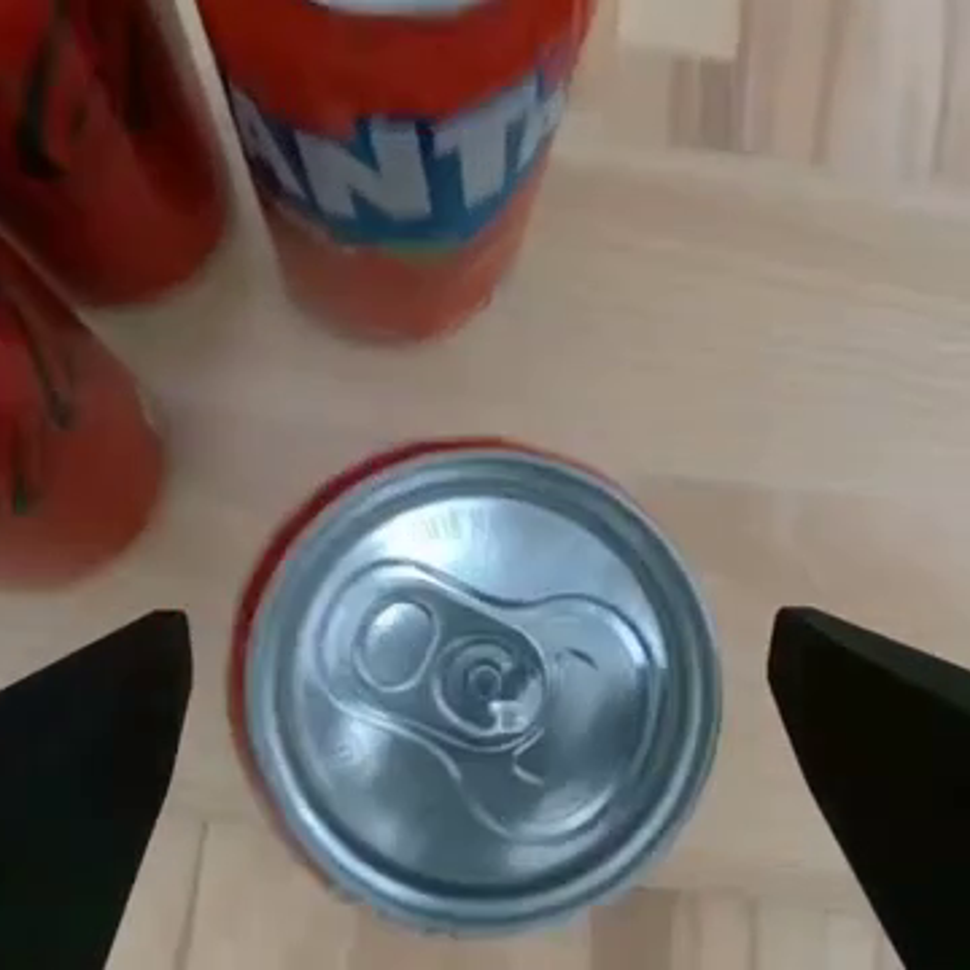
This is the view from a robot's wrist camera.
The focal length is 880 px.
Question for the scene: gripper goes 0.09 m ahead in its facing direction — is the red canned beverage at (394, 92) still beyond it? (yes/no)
no

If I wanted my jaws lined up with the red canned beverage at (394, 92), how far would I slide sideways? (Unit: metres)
It's 0.012 m left.

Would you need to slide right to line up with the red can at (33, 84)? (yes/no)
no

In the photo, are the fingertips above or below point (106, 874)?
The fingertips appear above point (106, 874) in the photo.

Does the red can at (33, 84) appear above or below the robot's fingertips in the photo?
In the photo, the red can at (33, 84) is above the robot's fingertips.

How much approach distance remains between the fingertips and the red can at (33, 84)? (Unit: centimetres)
6.0 cm in the pointing direction.

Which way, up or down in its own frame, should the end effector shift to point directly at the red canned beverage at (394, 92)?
It's up in the gripper's frame.

